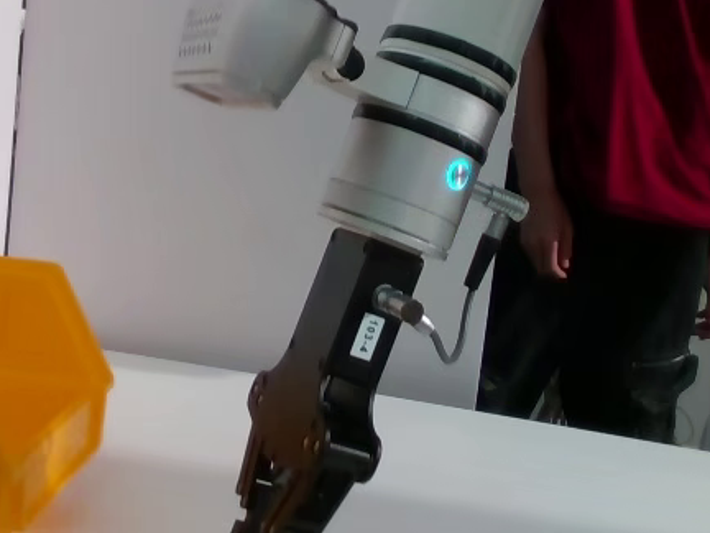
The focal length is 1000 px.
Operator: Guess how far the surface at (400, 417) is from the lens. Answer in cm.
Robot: About 73.4 cm.
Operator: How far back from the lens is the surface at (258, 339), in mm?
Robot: The surface at (258, 339) sits about 830 mm away.
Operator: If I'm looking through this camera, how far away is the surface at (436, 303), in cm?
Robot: I'd estimate 81.2 cm.
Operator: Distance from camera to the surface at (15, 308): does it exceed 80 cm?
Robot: No.
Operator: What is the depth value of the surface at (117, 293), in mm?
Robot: It's 841 mm away.
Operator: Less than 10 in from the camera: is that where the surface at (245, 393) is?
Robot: No.
